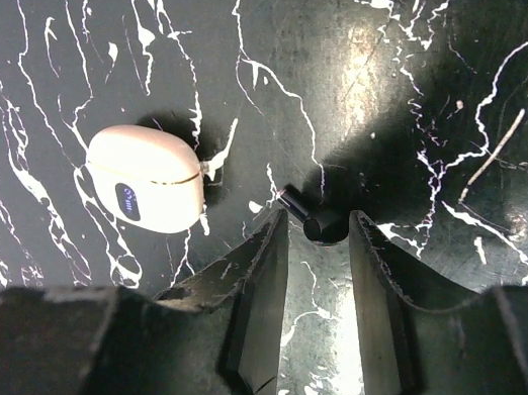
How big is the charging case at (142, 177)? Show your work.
Actual span ≈ 5.2 cm
Edges: (87, 166), (202, 190)
Apparent span = √((202 - 87)² + (190 - 166)²) = 117 px
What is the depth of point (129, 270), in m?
0.228
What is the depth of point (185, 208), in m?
0.164
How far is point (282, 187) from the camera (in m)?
0.160
